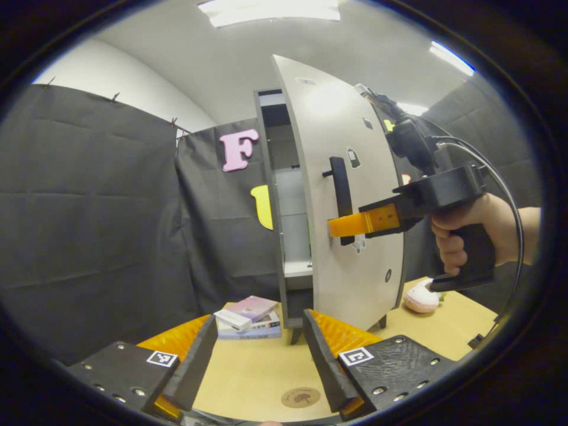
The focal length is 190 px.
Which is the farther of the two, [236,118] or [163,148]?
[236,118]

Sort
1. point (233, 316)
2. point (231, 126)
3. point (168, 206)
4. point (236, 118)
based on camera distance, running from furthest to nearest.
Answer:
1. point (236, 118)
2. point (231, 126)
3. point (168, 206)
4. point (233, 316)

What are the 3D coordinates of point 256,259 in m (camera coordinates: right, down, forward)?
(-0.170, 0.336, 1.161)

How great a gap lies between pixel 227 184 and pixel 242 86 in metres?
2.228

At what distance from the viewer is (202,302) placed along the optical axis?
3.684 ft

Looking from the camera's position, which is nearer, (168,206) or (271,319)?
(271,319)

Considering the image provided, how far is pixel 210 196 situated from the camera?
49.01 inches

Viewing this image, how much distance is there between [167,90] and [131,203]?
2.192 meters

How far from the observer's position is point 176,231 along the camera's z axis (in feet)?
3.692

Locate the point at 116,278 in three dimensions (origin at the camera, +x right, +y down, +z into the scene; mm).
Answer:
(-841, 388, 627)

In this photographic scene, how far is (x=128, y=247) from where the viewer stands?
29.69 inches

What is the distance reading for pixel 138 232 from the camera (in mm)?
837

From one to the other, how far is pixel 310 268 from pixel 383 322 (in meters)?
0.425

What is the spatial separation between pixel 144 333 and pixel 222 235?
91.3cm

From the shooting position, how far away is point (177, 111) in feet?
6.343

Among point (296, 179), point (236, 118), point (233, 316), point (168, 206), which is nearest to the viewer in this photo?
point (233, 316)

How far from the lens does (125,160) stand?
2.631ft

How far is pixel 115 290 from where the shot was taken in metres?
0.596

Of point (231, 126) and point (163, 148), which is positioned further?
point (231, 126)

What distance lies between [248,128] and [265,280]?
1.294 m

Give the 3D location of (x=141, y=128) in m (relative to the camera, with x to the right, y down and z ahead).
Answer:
(-0.979, -0.708, 0.929)

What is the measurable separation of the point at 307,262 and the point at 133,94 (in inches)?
91.50

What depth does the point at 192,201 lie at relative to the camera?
121.6 cm
